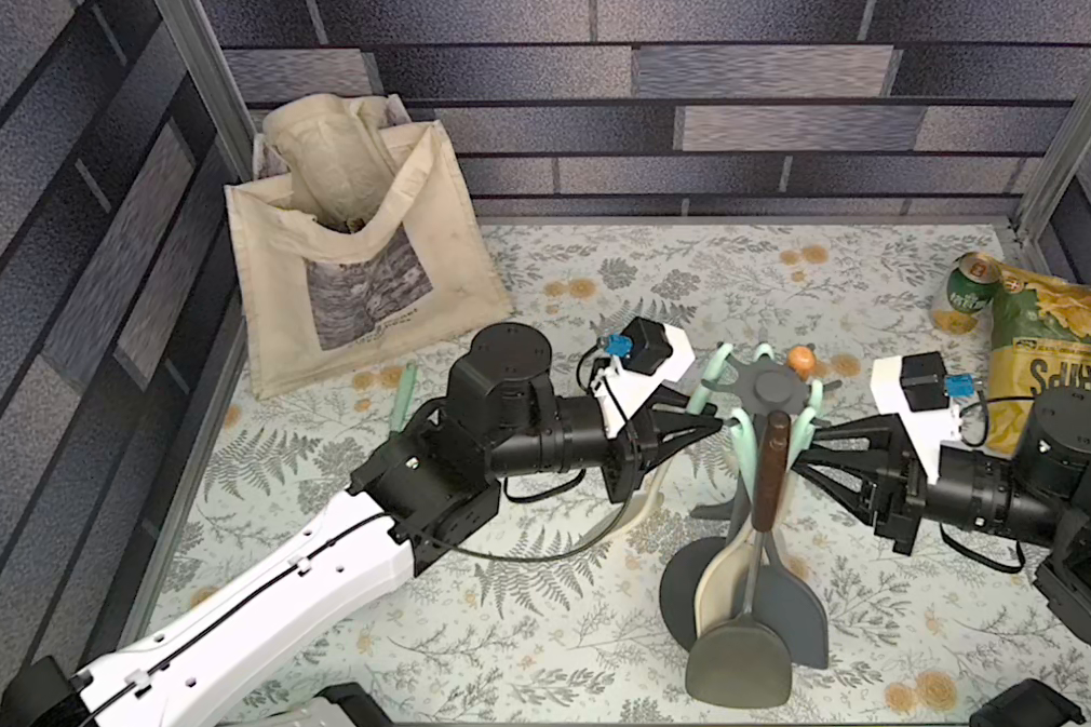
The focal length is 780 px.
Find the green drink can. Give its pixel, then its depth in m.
(975, 276), 1.022 m
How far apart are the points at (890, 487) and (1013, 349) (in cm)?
53.2
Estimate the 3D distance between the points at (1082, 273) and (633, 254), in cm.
66.4
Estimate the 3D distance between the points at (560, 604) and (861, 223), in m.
0.747
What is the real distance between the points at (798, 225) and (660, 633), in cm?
66.5
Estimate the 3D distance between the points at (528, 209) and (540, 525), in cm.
53.6
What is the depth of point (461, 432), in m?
0.547
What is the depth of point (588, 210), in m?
1.266
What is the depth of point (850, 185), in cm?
123.5
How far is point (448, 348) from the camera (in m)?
1.080
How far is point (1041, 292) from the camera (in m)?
1.005
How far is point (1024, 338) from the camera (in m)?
0.990
